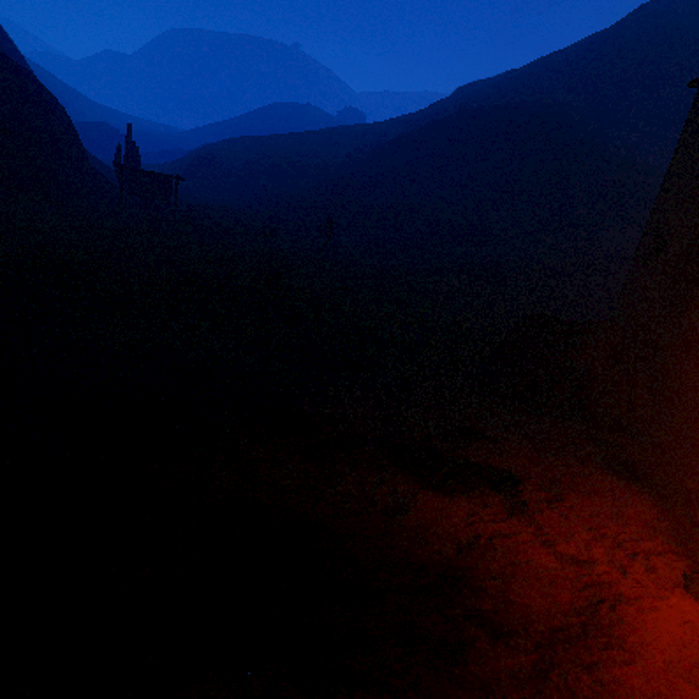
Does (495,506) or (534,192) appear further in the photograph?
(534,192)

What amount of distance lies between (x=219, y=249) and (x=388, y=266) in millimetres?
7789

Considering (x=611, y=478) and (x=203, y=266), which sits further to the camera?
(x=203, y=266)

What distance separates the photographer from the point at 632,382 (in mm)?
11312

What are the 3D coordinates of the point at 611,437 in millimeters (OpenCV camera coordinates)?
(4871, 1723, 10696)

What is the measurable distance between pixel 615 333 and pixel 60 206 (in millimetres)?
23696

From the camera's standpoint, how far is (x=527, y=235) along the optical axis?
32.4 metres

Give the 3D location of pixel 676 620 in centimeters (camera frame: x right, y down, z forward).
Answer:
(336, 281, 563)

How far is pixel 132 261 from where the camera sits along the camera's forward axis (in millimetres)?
17549

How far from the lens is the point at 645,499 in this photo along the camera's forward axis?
27.4 ft

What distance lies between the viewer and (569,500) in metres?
7.76

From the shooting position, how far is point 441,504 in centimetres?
699

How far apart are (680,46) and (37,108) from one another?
4673 centimetres

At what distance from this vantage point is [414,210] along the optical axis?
39190mm

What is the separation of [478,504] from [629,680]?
2798mm

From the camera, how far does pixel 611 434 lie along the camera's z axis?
10904 millimetres

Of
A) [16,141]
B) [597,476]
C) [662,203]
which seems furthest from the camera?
[16,141]

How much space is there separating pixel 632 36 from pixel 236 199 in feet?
116

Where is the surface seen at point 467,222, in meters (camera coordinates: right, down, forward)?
(6.74, -7.03, 34.80)

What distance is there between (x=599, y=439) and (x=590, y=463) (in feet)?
4.68

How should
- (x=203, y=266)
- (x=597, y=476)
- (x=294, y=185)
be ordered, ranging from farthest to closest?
(x=294, y=185) → (x=203, y=266) → (x=597, y=476)

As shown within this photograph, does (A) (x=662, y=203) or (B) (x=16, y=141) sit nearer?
(A) (x=662, y=203)

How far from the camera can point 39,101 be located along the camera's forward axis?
30.6 meters
